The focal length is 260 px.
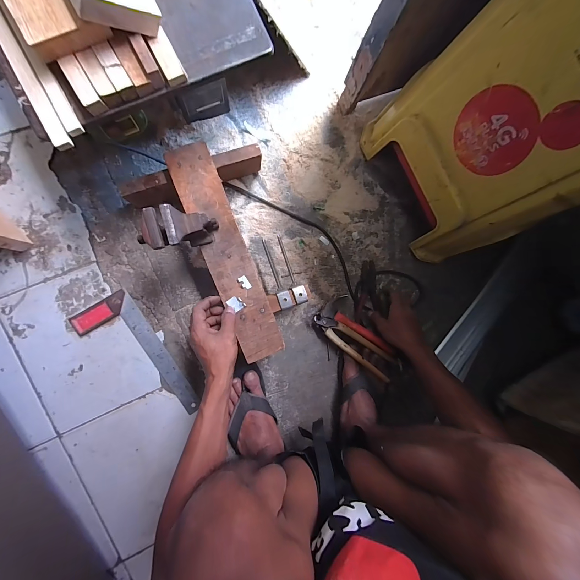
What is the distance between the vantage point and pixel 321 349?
62.4 cm

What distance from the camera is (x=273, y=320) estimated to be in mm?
500

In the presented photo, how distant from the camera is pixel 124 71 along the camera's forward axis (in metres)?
0.327

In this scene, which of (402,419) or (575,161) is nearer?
(575,161)

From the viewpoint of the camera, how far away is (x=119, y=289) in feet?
1.843

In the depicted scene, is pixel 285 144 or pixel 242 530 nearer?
pixel 242 530

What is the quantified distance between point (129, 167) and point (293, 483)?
67.7cm

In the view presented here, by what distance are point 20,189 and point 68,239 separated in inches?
5.19

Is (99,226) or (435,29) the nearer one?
(435,29)

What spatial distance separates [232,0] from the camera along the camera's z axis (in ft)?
1.171

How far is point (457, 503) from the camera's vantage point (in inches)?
9.93

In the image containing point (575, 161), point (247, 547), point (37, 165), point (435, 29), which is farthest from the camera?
point (37, 165)

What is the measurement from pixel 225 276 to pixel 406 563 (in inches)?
16.89

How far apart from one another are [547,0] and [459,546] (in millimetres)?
546

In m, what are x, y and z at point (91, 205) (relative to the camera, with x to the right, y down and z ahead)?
(-0.420, -0.178, 0.558)

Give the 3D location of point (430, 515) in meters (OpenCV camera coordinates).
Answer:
(0.143, 0.230, 0.269)

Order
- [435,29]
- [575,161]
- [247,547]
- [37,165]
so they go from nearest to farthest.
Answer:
[247,547], [575,161], [435,29], [37,165]

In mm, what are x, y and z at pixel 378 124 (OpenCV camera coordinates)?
(198, -372, 590)

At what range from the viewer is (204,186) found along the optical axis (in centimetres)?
47.9

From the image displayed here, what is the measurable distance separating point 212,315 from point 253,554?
36.0cm

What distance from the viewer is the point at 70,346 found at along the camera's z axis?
0.541 metres

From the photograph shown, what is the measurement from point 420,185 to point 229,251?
0.393 meters

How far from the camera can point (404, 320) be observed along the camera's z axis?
544mm
